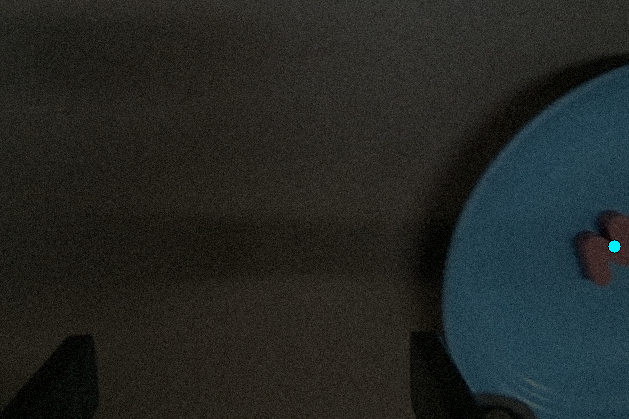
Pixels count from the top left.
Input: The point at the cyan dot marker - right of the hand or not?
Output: yep
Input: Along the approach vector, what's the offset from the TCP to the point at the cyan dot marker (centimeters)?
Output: 7 cm
